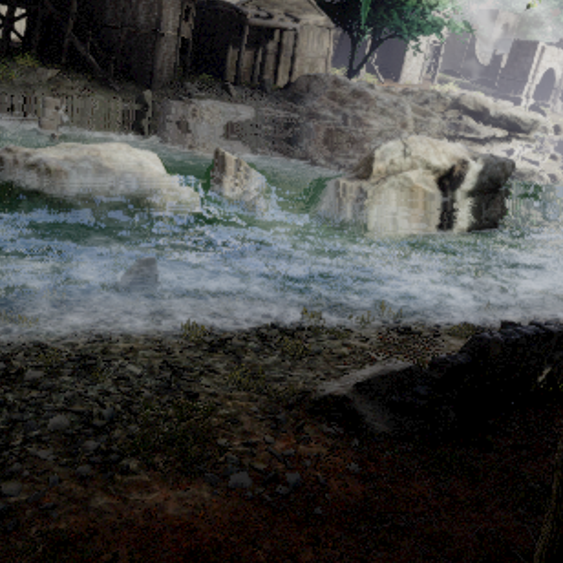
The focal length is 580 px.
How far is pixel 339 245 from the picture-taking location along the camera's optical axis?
19.7 metres

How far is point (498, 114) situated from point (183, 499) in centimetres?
4751

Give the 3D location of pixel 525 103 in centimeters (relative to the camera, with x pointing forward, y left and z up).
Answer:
(6008, -2381, 1783)

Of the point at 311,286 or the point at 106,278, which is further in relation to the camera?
the point at 311,286

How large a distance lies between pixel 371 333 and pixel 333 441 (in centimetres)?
444

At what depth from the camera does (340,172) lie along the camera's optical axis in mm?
30702

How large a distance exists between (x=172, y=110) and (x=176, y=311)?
24.9 meters

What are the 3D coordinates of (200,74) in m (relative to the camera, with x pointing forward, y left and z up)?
(43.50, 6.25, 16.13)

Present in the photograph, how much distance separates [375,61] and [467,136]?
67.6 feet

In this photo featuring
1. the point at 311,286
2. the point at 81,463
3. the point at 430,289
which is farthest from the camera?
the point at 430,289

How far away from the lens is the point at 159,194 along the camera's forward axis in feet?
59.5

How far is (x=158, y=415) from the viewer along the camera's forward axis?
20.9 ft

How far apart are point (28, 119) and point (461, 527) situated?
27.1m

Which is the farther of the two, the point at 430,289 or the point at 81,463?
the point at 430,289

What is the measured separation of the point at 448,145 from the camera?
22.7 meters

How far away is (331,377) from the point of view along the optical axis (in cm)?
804

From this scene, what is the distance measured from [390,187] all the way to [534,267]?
517 centimetres

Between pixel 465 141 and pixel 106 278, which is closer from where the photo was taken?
pixel 106 278

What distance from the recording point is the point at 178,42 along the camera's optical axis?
36026 mm

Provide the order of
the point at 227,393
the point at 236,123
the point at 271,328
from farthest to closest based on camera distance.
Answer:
the point at 236,123
the point at 271,328
the point at 227,393

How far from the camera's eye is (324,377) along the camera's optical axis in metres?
7.98

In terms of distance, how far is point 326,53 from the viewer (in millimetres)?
46696

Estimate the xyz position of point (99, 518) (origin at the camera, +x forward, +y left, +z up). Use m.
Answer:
(4.51, 1.38, -1.76)
